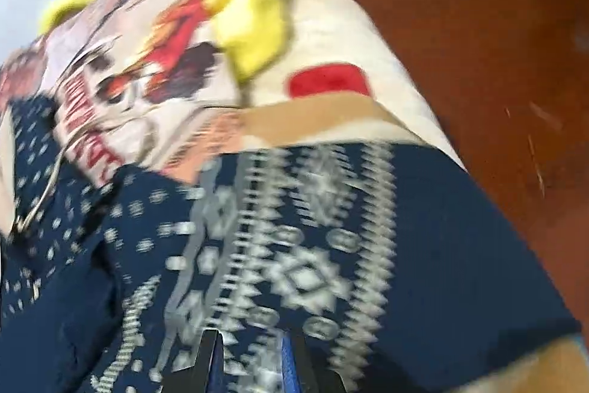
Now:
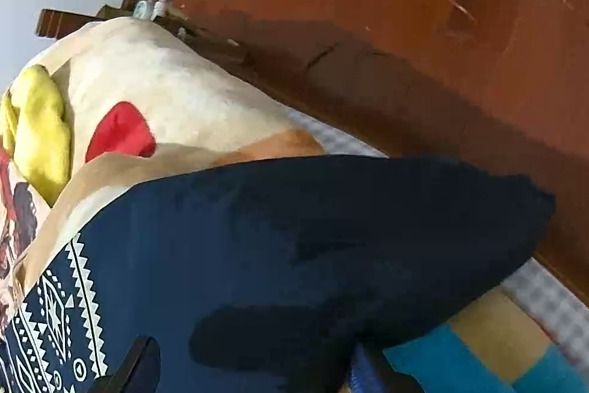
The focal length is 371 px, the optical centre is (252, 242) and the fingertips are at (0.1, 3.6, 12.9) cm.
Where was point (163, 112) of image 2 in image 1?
[398, 105]
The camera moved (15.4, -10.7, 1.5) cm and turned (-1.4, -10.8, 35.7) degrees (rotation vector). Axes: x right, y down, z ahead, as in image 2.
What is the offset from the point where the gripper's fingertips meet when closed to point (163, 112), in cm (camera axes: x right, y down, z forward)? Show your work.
In image 1: (398, 105)
Lens distortion: large, but it has little effect on this depth
Without the rotation = (398, 105) rotated by (1.4, 10.8, -35.7) degrees = (359, -2)
Shift in x = 359 − 163 = 196 px
Pixels from centre = 359 − 252 = 107 px
Depth = (focal length × move right − pixels from centre × move ahead) / shift = (371 × 15.4 − 107 × 1.5) / 196 = (5713.4 − 160.5) / 196 = 5552.9 / 196 = 28.3 cm
Right of the camera ≈ -7.2 cm
Down from the camera ≈ -10.6 cm
From the fingertips = (right, down, depth) − fingertips = (-7.2, -10.6, 28.3) − (0.1, 3.6, 12.9) = (-7.3, -14.2, 15.4) cm
Would closing now pinch that exact spot? no
